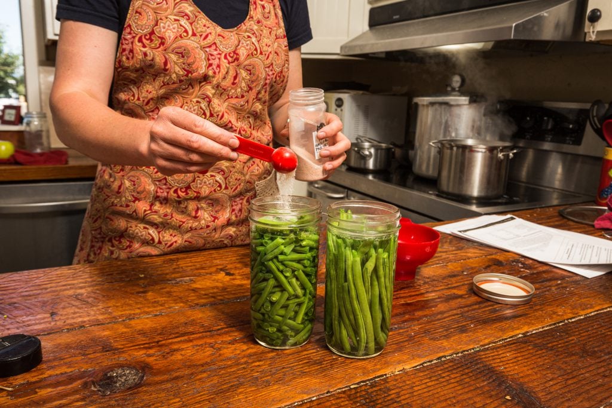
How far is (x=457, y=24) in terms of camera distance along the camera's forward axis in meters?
1.80

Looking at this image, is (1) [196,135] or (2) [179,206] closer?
(1) [196,135]

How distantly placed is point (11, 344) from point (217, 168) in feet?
2.05

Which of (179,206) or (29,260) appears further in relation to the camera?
(29,260)

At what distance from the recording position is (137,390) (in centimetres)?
53

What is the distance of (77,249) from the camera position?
124 cm

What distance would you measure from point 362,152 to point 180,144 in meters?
1.60

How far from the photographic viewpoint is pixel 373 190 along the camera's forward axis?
2064mm

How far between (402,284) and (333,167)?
9.7 inches

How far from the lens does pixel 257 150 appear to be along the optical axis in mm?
681

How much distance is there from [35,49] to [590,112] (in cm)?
278

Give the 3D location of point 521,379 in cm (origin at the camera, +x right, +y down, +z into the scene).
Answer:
(26, 21, 58)

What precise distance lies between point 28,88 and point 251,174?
7.16 feet

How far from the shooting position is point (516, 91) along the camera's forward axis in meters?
2.14

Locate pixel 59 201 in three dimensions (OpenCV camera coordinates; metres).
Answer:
(-1.13, -0.01, 2.18)

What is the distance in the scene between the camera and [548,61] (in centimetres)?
200

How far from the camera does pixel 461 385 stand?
0.56 metres

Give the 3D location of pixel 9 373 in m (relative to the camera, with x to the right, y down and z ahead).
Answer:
(-0.34, 0.20, 0.55)

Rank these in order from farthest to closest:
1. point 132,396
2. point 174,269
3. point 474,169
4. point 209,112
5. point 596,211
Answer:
point 474,169
point 596,211
point 209,112
point 174,269
point 132,396

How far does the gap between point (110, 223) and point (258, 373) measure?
678mm

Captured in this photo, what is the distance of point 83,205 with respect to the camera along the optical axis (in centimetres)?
218

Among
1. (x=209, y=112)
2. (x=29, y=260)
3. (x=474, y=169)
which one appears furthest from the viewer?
(x=29, y=260)

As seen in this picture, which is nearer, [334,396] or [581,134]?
[334,396]
